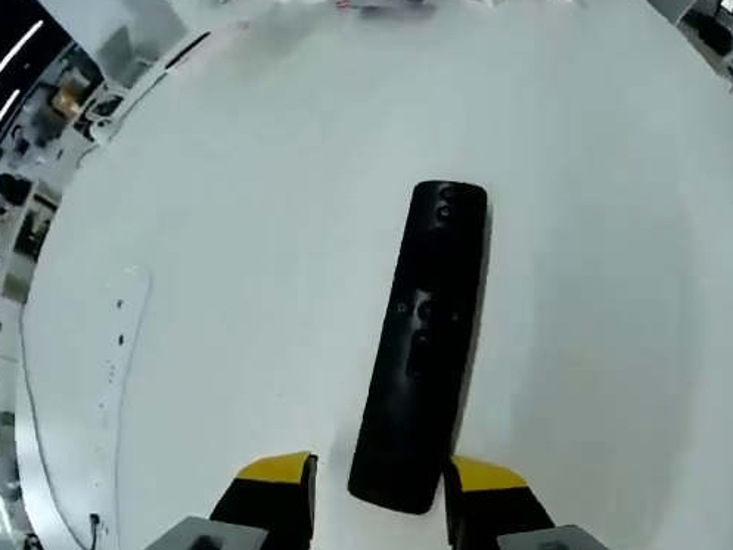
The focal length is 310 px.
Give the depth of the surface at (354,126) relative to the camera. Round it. Close to 19 centimetres.
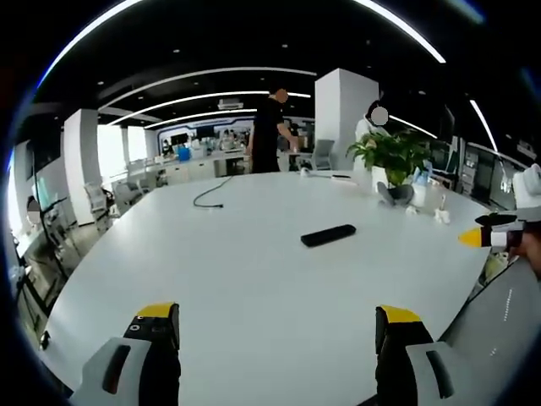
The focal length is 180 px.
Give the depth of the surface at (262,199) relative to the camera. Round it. Close to 69 centimetres.
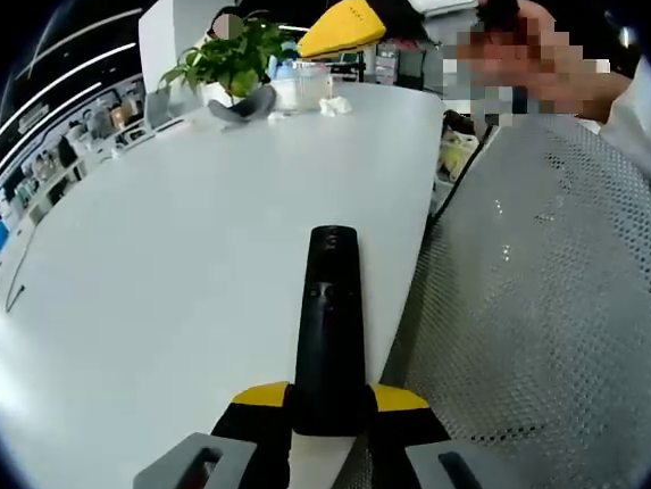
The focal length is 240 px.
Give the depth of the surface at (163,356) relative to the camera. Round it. Close to 13 centimetres.
